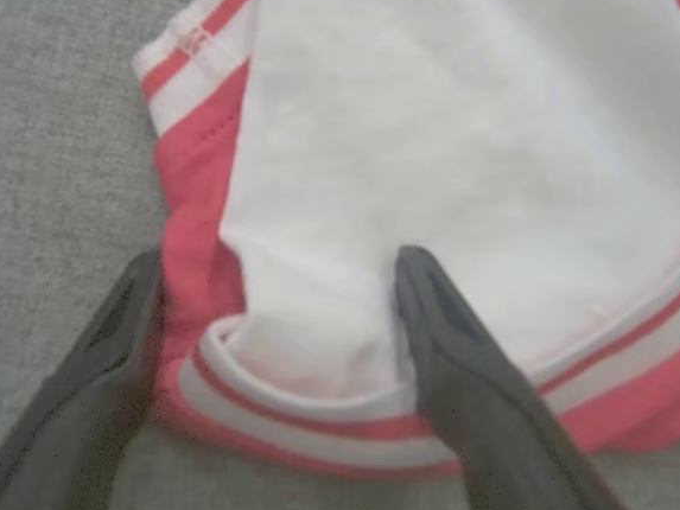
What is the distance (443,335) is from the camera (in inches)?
3.39

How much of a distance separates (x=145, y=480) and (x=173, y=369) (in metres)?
0.018

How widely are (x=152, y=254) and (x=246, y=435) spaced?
3.3 cm

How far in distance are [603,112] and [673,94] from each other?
0.015 m

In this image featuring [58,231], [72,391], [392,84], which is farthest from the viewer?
[392,84]

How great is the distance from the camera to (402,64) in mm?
114

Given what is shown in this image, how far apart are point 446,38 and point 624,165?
0.047 metres

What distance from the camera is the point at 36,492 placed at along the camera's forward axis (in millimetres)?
60

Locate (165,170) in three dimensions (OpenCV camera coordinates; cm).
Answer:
(-3.1, -1.5, 10.1)

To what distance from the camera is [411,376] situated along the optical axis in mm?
94

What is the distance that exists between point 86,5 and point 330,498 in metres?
0.103

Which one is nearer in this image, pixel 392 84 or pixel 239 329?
pixel 239 329

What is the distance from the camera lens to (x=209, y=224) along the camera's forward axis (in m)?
0.098

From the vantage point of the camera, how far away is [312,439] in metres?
0.091

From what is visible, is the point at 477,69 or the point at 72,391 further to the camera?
the point at 477,69

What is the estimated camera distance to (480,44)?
11.9cm

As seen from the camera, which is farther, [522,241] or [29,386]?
[522,241]

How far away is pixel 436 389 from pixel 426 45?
69 millimetres

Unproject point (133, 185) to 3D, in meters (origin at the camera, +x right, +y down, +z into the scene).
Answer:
(-0.037, -0.012, 0.100)

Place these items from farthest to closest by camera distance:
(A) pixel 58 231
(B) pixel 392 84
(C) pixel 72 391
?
1. (B) pixel 392 84
2. (A) pixel 58 231
3. (C) pixel 72 391

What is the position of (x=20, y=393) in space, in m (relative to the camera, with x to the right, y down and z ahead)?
(-0.048, 0.021, 0.084)

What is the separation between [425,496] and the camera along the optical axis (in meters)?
0.106

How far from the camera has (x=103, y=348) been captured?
77 mm
